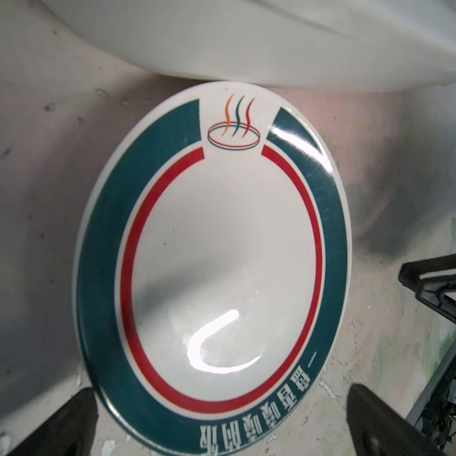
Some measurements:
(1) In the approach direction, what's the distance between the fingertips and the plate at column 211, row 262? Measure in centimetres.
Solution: about 5.5 centimetres
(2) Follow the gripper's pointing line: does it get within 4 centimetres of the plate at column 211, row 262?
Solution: yes
